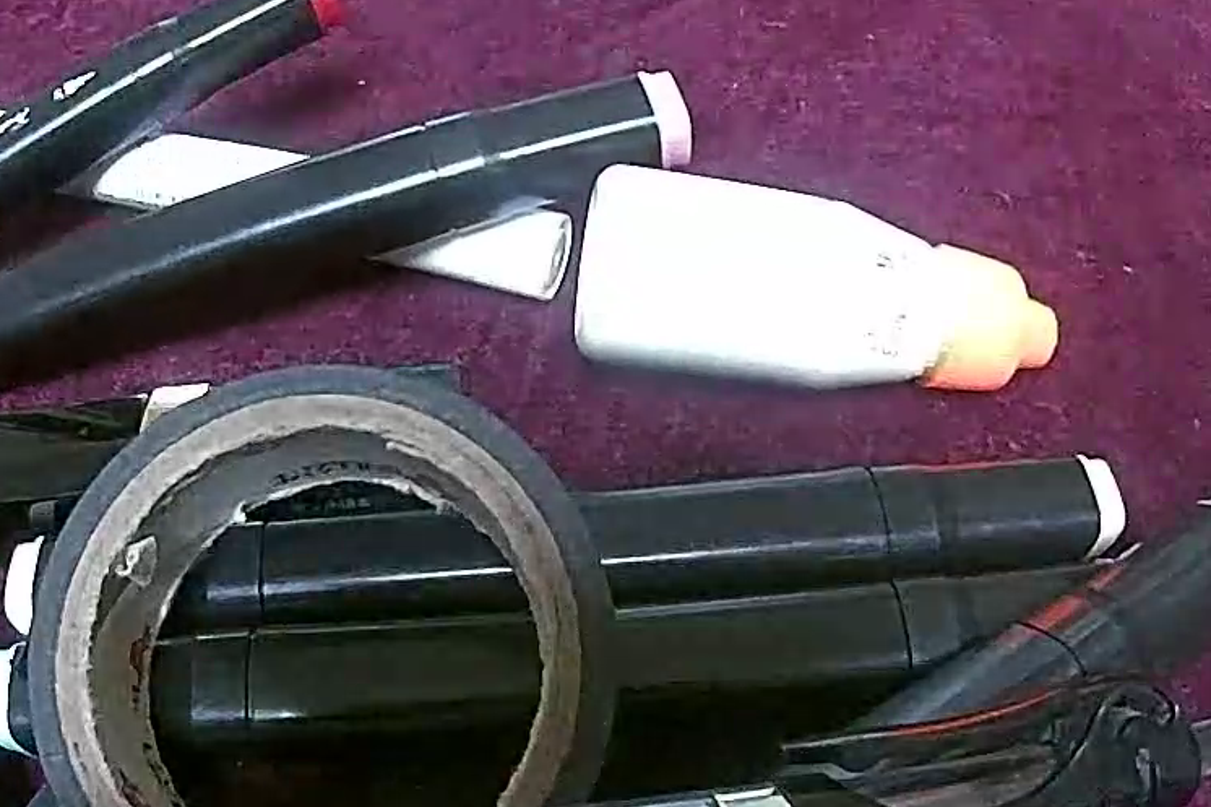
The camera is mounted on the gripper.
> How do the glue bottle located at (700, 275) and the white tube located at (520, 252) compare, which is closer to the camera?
The glue bottle
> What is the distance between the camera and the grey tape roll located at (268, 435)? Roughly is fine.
10 cm
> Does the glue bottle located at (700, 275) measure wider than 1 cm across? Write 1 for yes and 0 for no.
1
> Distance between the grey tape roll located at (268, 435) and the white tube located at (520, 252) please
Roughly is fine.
6 cm
